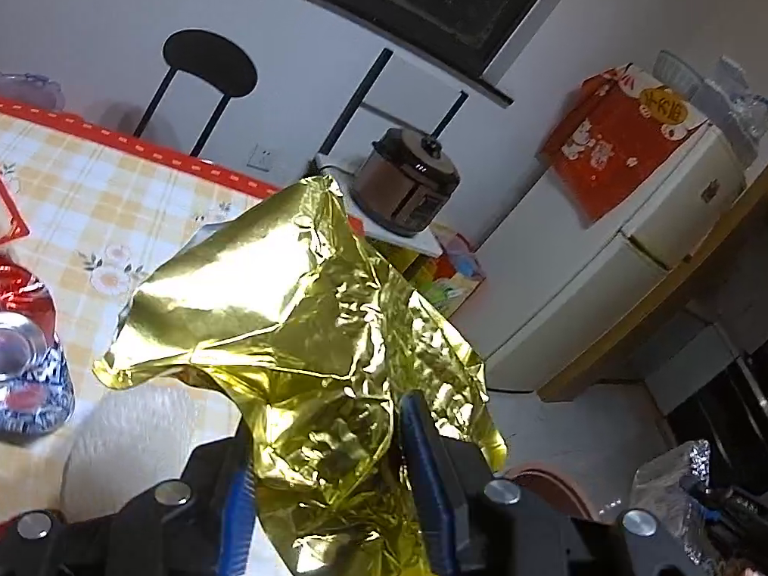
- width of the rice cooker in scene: 25.9 cm
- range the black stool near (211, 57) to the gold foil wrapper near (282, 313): 100.7 cm
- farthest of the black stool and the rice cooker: the rice cooker
